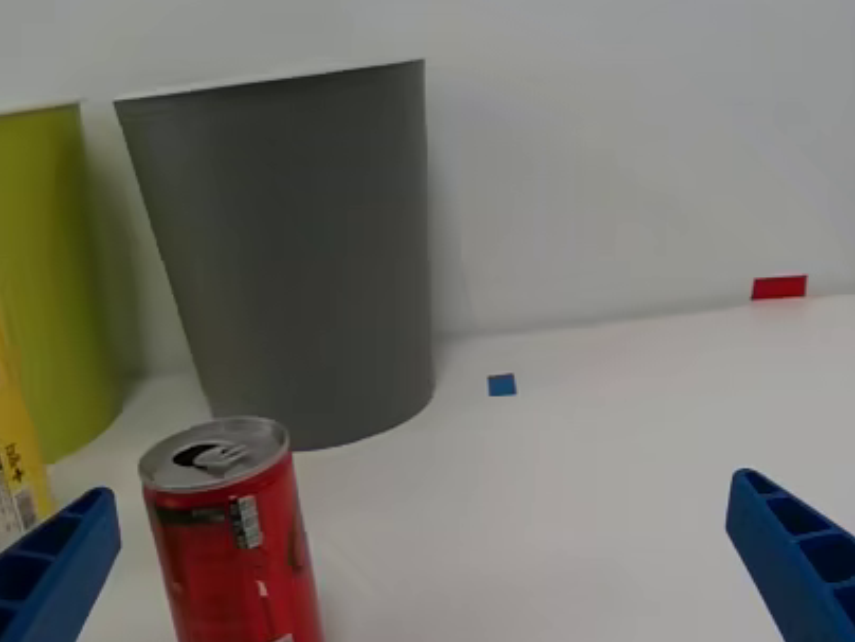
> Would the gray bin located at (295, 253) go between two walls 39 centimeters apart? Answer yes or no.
yes
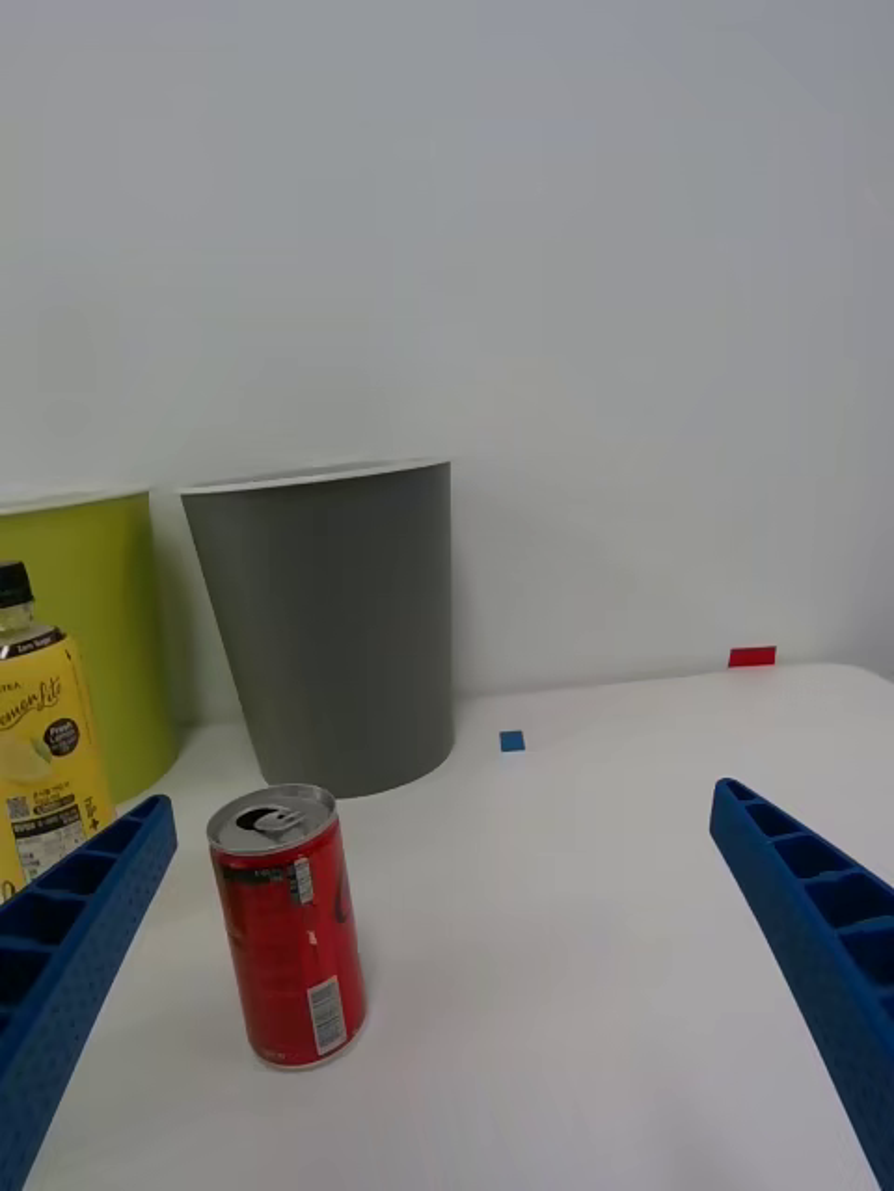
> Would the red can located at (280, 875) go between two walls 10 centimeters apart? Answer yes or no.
yes
